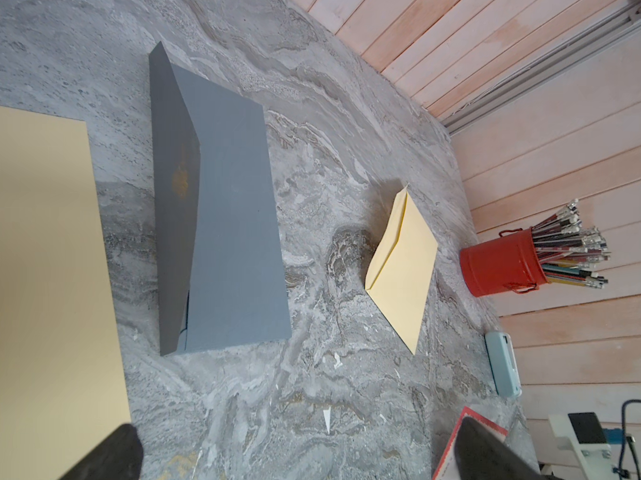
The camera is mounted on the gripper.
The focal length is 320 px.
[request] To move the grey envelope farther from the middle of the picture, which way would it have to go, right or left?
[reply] left
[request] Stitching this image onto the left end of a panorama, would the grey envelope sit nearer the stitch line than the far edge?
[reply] no
